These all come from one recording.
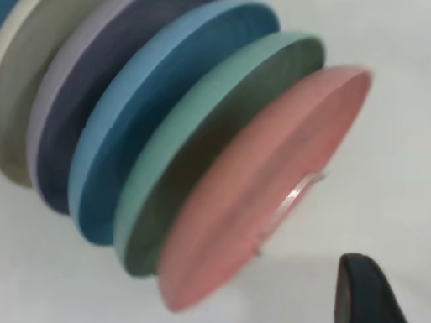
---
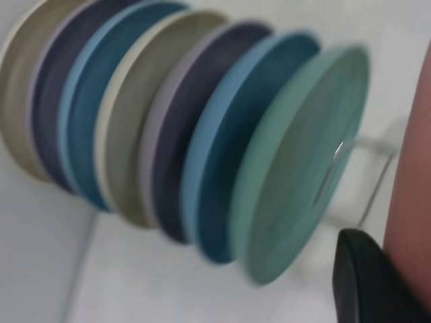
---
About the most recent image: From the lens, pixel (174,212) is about 0.283 m away.
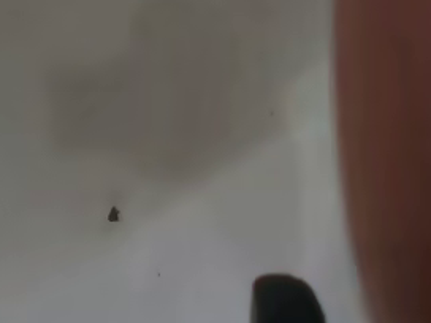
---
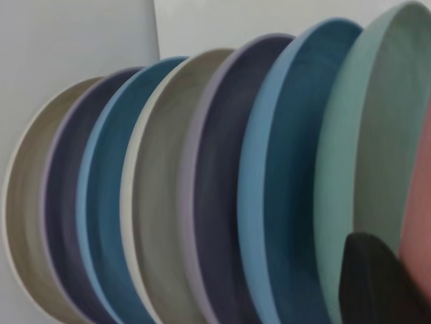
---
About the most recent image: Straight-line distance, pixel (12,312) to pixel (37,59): 0.190 m.
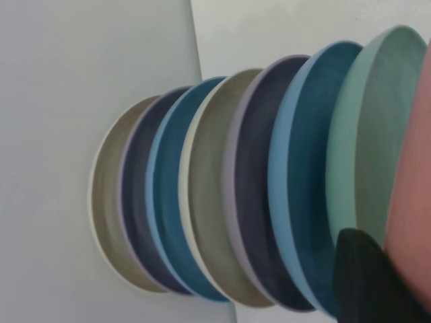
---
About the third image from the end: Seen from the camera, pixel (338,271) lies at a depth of 0.324 m.
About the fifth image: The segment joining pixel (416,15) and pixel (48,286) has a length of 0.395 m.
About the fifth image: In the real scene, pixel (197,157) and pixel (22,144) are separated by 0.158 m, point to point.
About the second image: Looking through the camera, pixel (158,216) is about 0.275 m away.
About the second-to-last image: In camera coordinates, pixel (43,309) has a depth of 0.332 m.
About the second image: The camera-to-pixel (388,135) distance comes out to 0.401 m.
